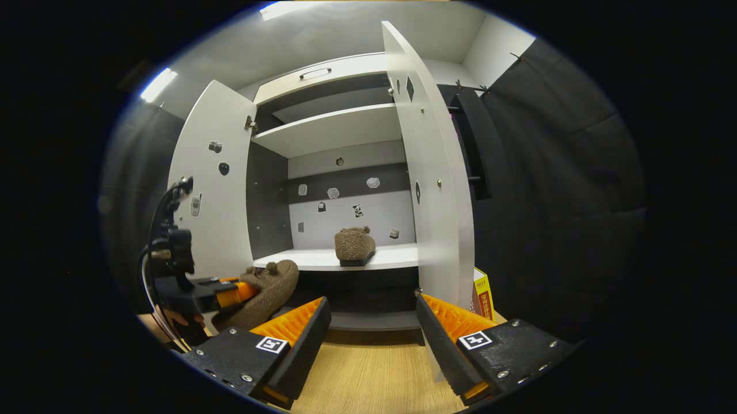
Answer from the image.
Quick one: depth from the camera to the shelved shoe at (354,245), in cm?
36.2 cm.

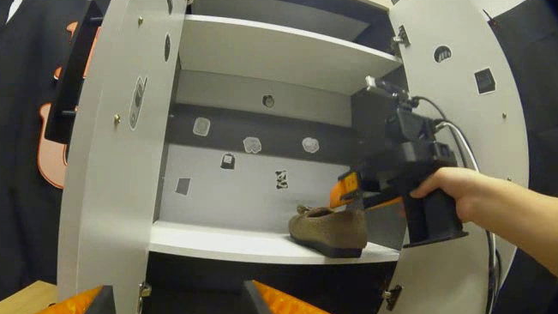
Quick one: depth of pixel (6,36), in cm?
53.1 cm.

